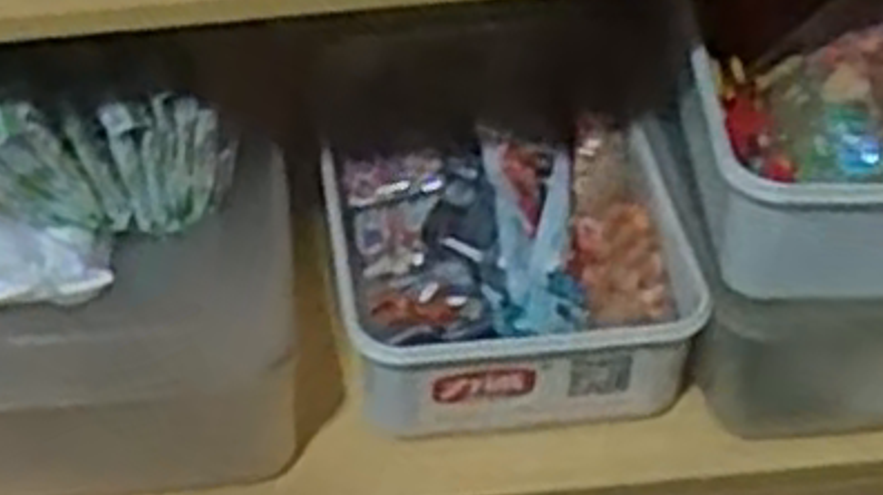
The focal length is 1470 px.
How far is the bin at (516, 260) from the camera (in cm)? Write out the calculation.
Edge pixels: (333, 281), (707, 281)
True span ≈ 25.2 cm
Span in the image = 707 - 333 = 374 px
Depth = focal length * true span / span in the image = 1470 * 25.2 / 374 = 99.0 cm
